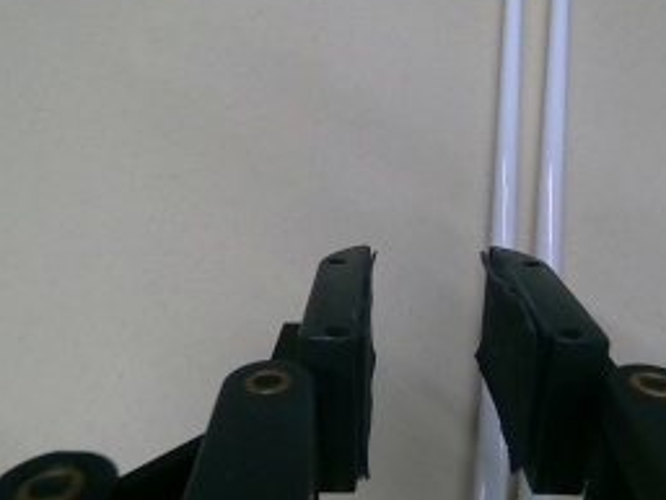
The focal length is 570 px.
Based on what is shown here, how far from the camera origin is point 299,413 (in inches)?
2.63

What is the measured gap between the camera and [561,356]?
7.1 centimetres

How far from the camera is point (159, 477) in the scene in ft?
0.217

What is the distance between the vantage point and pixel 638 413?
0.203ft

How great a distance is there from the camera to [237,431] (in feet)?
0.210

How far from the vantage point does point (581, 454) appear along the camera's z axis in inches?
2.90

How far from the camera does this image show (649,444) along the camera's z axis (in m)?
0.057
